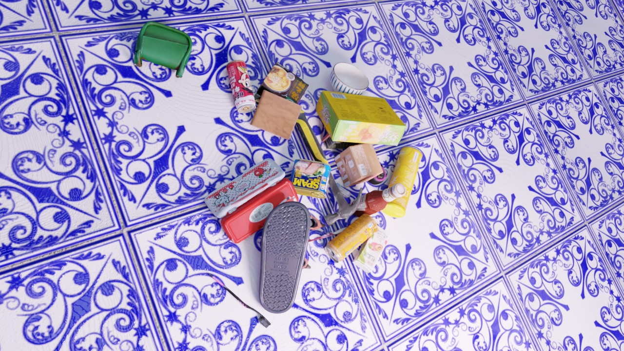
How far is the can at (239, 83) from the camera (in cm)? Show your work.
Edges: (234, 60), (248, 112)
Actual size across the view ≈ 14.4 cm
Size in pixels = √((248 - 234)² + (112 - 60)²) = 54 px
Focal length ≈ 450 px
Depth = focal length · actual size / size in pixels = 450 · 14.4 / 54 = 120.0 cm
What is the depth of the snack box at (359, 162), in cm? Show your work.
Edges: (338, 171), (377, 157)
Actual size across the view ≈ 11.6 cm
Size in pixels = √((377 - 338)² + (171 - 157)²) = 41 px
Depth = focal length · actual size / size in pixels = 450 · 11.6 / 41 = 127.3 cm
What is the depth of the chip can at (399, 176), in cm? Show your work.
Edges: (412, 146), (391, 216)
Actual size across the view ≈ 21.5 cm
Size in pixels = √((412 - 391)² + (216 - 146)²) = 73 px
Depth = focal length · actual size / size in pixels = 450 · 21.5 / 73 = 132.5 cm
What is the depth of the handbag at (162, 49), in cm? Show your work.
Edges: (136, 41), (189, 55)
Actual size across the view ≈ 13.8 cm
Size in pixels = √((189 - 136)² + (55 - 41)²) = 55 px
Depth = focal length · actual size / size in pixels = 450 · 13.8 / 55 = 112.9 cm
